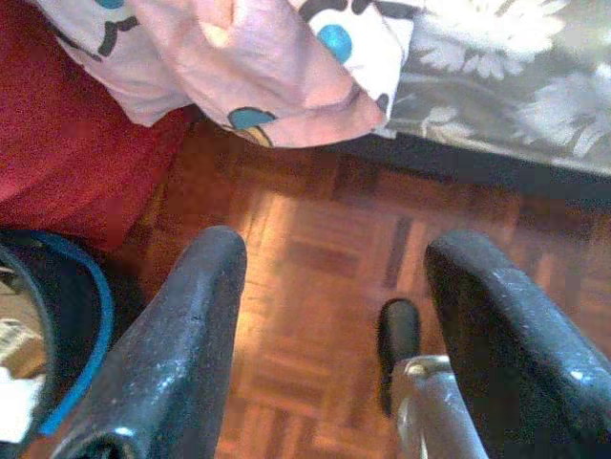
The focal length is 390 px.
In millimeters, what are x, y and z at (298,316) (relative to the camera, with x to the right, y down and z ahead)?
(-18, 143, 643)

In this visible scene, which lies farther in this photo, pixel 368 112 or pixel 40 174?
pixel 40 174

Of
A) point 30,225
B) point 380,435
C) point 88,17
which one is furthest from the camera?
point 380,435

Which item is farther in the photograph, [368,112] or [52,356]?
[52,356]

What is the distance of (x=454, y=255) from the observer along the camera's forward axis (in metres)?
0.09

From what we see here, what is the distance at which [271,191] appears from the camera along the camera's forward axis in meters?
0.65

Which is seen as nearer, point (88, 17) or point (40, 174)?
point (88, 17)

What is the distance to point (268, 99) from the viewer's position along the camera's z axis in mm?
344

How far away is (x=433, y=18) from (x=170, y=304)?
0.901ft

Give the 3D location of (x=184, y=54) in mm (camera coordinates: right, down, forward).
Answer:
(-104, -148, 319)

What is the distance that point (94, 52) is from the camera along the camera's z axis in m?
0.34

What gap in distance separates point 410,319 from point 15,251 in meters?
0.54

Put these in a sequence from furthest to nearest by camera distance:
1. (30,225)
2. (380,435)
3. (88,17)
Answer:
(380,435), (30,225), (88,17)

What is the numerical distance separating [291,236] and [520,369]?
59.1cm

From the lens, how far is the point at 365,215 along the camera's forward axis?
646 mm

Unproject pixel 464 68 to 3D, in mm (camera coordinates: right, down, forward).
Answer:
(128, -134, 311)

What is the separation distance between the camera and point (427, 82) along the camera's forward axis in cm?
33.5

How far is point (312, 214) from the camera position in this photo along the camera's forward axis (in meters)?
0.65

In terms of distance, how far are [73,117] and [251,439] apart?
1.809ft

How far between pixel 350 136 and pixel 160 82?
0.19 meters

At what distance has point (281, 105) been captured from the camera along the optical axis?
1.153 ft

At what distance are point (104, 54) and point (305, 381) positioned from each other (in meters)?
0.54

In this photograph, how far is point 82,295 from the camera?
462 millimetres
